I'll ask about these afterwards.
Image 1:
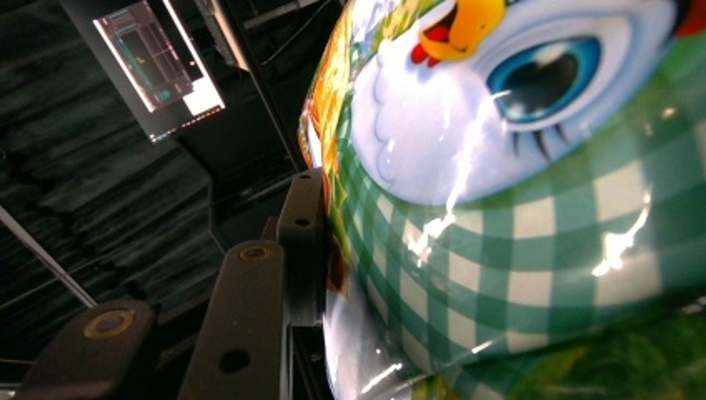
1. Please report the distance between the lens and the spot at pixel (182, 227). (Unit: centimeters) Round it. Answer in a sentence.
In camera coordinates, the spot at pixel (182, 227) has a depth of 222 centimeters.
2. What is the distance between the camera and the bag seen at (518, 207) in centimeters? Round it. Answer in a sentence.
The photo places the bag seen at (518, 207) at a depth of 6 centimeters.
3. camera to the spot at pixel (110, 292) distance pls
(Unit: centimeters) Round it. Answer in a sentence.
From the lens, the spot at pixel (110, 292) is about 226 centimeters away.
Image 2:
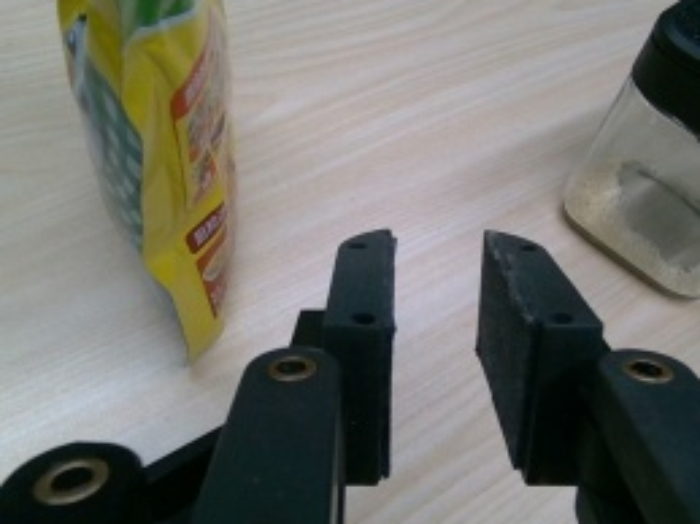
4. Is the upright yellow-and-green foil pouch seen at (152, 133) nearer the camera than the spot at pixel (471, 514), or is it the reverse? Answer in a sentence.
Depth-wise, of the upright yellow-and-green foil pouch seen at (152, 133) and the spot at pixel (471, 514), the nearer is the upright yellow-and-green foil pouch seen at (152, 133).
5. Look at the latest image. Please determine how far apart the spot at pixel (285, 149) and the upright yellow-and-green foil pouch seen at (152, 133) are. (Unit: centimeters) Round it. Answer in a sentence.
The distance of the spot at pixel (285, 149) from the upright yellow-and-green foil pouch seen at (152, 133) is about 13 centimeters.
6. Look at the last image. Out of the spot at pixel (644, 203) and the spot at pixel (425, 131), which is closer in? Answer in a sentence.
Looking at the spot at pixel (644, 203) and the spot at pixel (425, 131), what sits nearer the lens is the spot at pixel (644, 203).
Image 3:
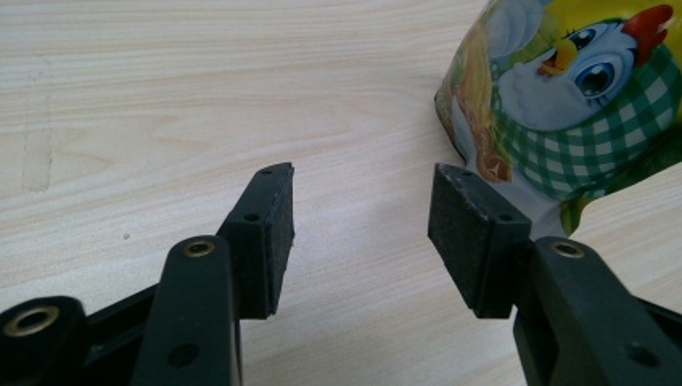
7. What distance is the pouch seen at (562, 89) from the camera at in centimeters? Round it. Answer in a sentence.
Looking through the camera, the pouch seen at (562, 89) is about 11 centimeters away.
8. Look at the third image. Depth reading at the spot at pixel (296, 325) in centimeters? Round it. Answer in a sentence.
The depth of the spot at pixel (296, 325) is 13 centimeters.
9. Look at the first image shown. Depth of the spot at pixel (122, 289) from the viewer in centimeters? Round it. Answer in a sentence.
In camera coordinates, the spot at pixel (122, 289) has a depth of 227 centimeters.
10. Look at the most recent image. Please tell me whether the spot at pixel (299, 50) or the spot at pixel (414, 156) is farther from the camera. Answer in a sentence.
Comparing the spot at pixel (299, 50) with the spot at pixel (414, 156), the object at greater depth is the spot at pixel (299, 50).
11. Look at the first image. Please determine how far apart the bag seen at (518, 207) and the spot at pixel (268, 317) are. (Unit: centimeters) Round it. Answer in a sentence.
The distance from the bag seen at (518, 207) to the spot at pixel (268, 317) is 5 centimeters.
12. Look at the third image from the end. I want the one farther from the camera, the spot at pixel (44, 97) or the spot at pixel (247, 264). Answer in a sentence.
Given the spot at pixel (44, 97) and the spot at pixel (247, 264), the farther one from the lens is the spot at pixel (44, 97).
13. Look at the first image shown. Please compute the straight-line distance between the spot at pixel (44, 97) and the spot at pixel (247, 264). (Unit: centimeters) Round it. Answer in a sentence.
The estimated distance from the spot at pixel (247, 264) to the spot at pixel (44, 97) is 236 centimeters.
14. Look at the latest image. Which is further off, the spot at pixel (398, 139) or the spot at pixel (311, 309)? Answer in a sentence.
Ranking the spot at pixel (398, 139) and the spot at pixel (311, 309) by depth, the farther comes out as the spot at pixel (398, 139).
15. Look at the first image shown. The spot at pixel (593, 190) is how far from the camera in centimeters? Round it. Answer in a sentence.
The spot at pixel (593, 190) appears at a camera distance of 5 centimeters.
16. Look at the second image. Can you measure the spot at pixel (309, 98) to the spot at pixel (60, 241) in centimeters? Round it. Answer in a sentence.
In the real scene, the spot at pixel (309, 98) and the spot at pixel (60, 241) are separated by 12 centimeters, point to point.
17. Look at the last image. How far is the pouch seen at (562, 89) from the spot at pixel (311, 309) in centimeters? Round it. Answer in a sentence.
The distance separating the pouch seen at (562, 89) and the spot at pixel (311, 309) is roughly 11 centimeters.
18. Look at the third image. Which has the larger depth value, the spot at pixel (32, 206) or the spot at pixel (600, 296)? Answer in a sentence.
When the spot at pixel (32, 206) and the spot at pixel (600, 296) are compared by camera distance, the farther is the spot at pixel (32, 206).
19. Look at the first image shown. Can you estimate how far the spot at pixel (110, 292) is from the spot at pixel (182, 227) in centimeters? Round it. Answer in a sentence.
The vector from the spot at pixel (182, 227) to the spot at pixel (110, 292) has a length of 63 centimeters.
